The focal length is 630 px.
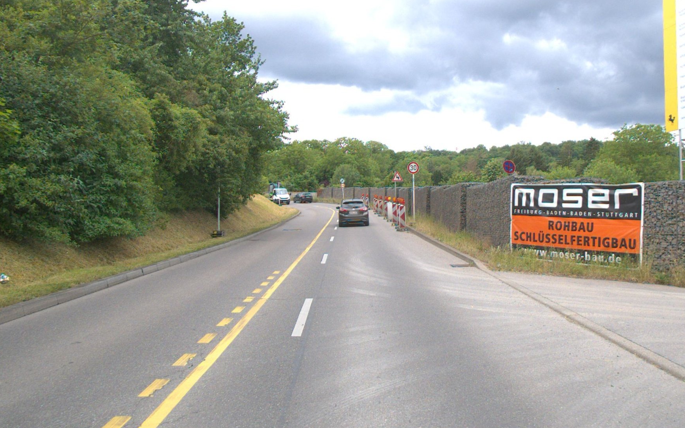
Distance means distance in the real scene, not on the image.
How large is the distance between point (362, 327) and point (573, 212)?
316 inches

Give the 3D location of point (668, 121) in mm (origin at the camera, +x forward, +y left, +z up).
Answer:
(15601, -8176, 2207)

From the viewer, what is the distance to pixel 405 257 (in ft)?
57.6

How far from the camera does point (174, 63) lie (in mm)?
29990

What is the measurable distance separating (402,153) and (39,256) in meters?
21.3

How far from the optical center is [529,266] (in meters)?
14.0

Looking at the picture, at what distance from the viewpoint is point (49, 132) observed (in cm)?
1378

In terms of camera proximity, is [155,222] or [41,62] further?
[155,222]

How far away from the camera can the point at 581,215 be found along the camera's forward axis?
1405 centimetres

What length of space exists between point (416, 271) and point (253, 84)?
1999 centimetres

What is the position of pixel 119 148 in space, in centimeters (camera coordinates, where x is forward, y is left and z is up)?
(1656, 578, 162)

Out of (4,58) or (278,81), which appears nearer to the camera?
(4,58)

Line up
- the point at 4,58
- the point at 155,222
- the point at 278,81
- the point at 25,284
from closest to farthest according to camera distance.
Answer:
the point at 25,284 < the point at 4,58 < the point at 155,222 < the point at 278,81

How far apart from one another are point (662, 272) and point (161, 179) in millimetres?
15464

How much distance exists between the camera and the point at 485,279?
1261cm

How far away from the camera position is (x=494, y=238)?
1782cm

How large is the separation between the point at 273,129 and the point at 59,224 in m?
16.6

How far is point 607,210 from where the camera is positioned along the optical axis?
13.6m

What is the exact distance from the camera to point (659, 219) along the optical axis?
1273 cm

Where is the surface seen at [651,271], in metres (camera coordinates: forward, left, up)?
(12.31, -6.09, -1.09)

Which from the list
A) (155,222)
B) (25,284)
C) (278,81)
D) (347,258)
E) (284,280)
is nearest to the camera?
(25,284)

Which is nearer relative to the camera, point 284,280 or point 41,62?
point 284,280

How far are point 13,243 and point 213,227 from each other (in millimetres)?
16673
